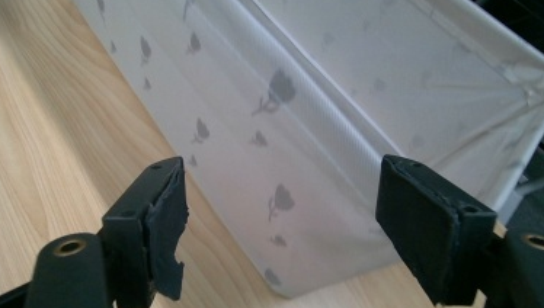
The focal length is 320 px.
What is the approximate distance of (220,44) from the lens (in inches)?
7.79

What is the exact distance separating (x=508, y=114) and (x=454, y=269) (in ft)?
1.124

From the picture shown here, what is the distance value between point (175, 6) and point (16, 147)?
207mm

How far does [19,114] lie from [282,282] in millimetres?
301

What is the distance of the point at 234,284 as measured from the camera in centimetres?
28.8

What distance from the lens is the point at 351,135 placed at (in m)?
0.158

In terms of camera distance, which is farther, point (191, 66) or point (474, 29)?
point (474, 29)

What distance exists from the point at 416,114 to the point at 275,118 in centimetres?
29.7

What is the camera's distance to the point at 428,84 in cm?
39.5

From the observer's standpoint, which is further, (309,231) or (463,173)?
(463,173)

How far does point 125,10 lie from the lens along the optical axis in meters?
0.280

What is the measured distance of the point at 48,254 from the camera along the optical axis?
0.196 ft

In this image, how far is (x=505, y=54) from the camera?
0.331 m

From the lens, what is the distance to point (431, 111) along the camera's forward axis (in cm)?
40.4

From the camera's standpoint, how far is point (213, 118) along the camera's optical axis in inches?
9.49

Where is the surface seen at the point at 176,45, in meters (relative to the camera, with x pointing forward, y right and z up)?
(0.236, -0.072, 0.082)

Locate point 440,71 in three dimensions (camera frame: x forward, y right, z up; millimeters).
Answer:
(381, 198, 97)

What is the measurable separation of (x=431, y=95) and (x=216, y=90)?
295 mm

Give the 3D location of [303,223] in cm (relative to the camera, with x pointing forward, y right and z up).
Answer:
(21.3, 2.1, -4.6)

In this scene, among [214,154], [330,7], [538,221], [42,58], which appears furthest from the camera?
[538,221]

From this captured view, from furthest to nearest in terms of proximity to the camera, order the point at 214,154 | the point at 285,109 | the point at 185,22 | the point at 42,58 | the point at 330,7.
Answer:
the point at 330,7 > the point at 42,58 > the point at 214,154 > the point at 185,22 > the point at 285,109

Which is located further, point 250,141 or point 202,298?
point 202,298

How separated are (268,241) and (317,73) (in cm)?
31.0
